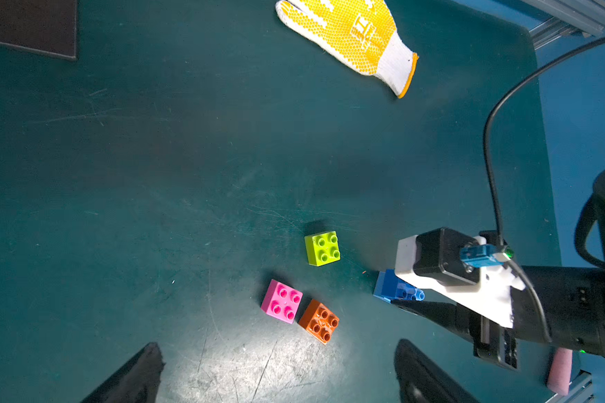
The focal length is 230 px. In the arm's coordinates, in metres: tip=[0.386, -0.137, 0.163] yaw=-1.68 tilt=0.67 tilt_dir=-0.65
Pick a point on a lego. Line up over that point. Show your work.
Lego: at (281, 302)
Where the gripper would land: (223, 270)
Error right in the image ≈ 0.055 m
Error up in the image ≈ -0.030 m
Image right, in the arm's axes = (cos(yaw), sin(yaw)) = (cos(-1.68), sin(-1.68)) = (-0.109, -0.994)
Image up, in the arm's axes = (-sin(yaw), cos(yaw)) = (0.994, -0.109)
Move = error right × image right + error up × image up = 0.055 × (-0.109, -0.994) + (-0.030) × (0.994, -0.109) = (-0.036, -0.051) m
Target = tip + move = (0.386, -0.137) + (-0.036, -0.051) = (0.350, -0.188) m
Distance to move = √((-0.036)² + (-0.051)²) = 0.062 m
Lined up before moving (within 0.02 m)? 0.062 ≥ 0.02, so no
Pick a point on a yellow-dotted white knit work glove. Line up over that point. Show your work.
Yellow-dotted white knit work glove: at (343, 19)
Where the gripper would land: (223, 270)
Error right in the image ≈ 0.138 m
Error up in the image ≈ 0.283 m
Image right, in the arm's axes = (cos(yaw), sin(yaw)) = (cos(-1.68), sin(-1.68)) = (-0.109, -0.994)
Image up, in the arm's axes = (-sin(yaw), cos(yaw)) = (0.994, -0.109)
Move = error right × image right + error up × image up = 0.138 × (-0.109, -0.994) + 0.283 × (0.994, -0.109) = (0.266, -0.168) m
Target = tip + move = (0.386, -0.137) + (0.266, -0.168) = (0.652, -0.305) m
Distance to move = √(0.266² + (-0.168)²) = 0.315 m
Lined up before moving (within 0.02 m)? 0.315 ≥ 0.02, so no
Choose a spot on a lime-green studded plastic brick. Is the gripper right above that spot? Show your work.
Lime-green studded plastic brick: at (322, 242)
Where the gripper would land: (223, 270)
Error right in the image ≈ 0.104 m
Error up in the image ≈ 0.024 m
Image right, in the arm's axes = (cos(yaw), sin(yaw)) = (cos(-1.68), sin(-1.68)) = (-0.109, -0.994)
Image up, in the arm's axes = (-sin(yaw), cos(yaw)) = (0.994, -0.109)
Move = error right × image right + error up × image up = 0.104 × (-0.109, -0.994) + 0.024 × (0.994, -0.109) = (0.013, -0.106) m
Target = tip + move = (0.386, -0.137) + (0.013, -0.106) = (0.399, -0.243) m
Distance to move = √(0.013² + (-0.106)²) = 0.107 m
Lined up (within 0.02 m)? 0.107 ≥ 0.02, so no
